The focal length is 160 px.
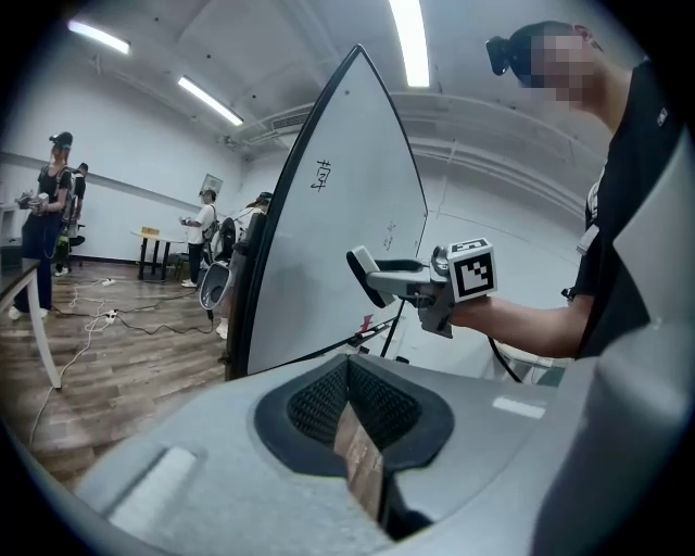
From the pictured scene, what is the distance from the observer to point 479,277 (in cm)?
18.5

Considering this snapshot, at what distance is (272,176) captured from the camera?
3.276m

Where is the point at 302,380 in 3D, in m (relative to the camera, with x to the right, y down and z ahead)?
(-0.023, 0.054, 0.074)

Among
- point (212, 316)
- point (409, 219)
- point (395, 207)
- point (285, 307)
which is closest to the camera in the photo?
point (285, 307)

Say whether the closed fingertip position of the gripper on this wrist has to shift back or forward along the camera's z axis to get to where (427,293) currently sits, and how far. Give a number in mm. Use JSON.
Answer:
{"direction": "forward", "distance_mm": 119}

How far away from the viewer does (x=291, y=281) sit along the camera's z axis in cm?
34.5

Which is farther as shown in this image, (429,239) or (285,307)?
(429,239)

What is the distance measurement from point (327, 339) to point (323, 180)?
0.472m

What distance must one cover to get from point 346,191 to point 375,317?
66.7cm

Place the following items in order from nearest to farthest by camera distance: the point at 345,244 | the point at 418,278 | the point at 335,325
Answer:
the point at 418,278
the point at 345,244
the point at 335,325

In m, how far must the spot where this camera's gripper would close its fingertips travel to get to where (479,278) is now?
0.191

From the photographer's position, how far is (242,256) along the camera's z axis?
0.249 metres

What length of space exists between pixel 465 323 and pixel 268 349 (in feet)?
1.305

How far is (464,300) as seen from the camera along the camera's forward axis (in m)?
0.200

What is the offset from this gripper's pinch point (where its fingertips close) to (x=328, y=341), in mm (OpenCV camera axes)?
(-75, 172, 430)

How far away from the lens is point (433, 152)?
1.762 metres

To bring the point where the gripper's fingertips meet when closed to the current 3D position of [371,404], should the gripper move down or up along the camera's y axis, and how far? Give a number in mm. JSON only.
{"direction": "down", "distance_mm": 22}

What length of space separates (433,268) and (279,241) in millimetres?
273

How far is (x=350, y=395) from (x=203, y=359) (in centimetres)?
181.7

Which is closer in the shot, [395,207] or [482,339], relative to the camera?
[395,207]

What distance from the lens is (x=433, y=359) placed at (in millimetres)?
2011

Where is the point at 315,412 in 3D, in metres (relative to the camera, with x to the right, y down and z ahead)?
(-0.017, 0.073, 0.072)

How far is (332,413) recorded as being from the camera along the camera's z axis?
84 mm

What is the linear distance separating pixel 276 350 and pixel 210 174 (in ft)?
15.568

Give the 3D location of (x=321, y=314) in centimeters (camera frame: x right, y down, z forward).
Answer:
(-7.6, 11.2, 47.0)

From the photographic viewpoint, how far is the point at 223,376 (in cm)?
107.6
